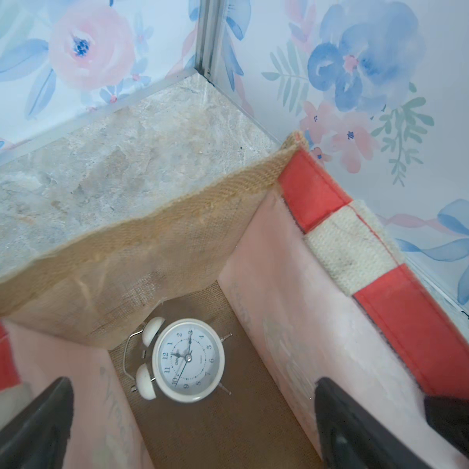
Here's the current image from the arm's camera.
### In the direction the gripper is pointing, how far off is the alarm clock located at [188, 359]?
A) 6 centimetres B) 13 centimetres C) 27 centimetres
B)

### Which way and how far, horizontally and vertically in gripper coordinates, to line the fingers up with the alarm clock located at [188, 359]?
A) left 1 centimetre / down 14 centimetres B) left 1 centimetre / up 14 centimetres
A)

